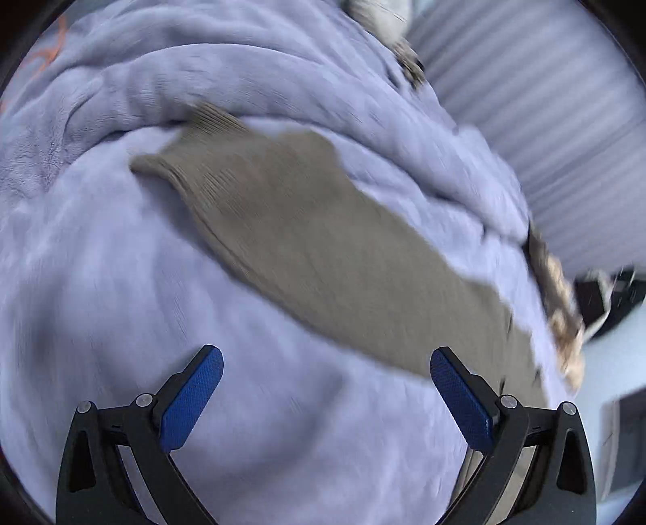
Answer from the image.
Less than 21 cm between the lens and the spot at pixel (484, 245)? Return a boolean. False
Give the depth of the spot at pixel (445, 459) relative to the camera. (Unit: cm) 14.7
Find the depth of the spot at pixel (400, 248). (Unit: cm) 19.4
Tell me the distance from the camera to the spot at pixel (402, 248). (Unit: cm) 19.5
